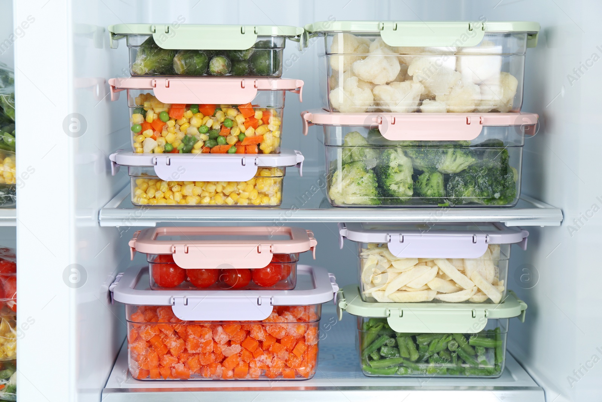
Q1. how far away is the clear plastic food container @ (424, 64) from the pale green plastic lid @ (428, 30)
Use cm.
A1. 3 cm.

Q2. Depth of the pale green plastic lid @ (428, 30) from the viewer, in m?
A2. 0.83 m.

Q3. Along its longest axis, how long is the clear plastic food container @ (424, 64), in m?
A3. 0.20 m.

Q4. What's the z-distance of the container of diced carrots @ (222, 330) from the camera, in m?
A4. 0.86 m.

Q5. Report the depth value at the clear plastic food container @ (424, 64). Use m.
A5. 0.84 m.

